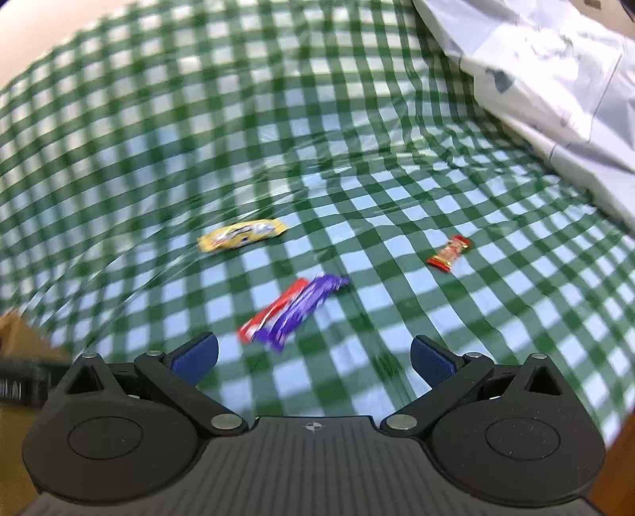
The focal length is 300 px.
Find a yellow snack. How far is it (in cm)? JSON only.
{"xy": [237, 235], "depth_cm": 38.4}
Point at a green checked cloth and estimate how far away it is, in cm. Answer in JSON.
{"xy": [175, 122], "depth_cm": 41.5}
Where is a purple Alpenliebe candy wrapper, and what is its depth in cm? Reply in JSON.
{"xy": [316, 293], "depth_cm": 31.1}
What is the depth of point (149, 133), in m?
0.407
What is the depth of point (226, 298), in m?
0.342
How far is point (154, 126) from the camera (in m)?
0.405
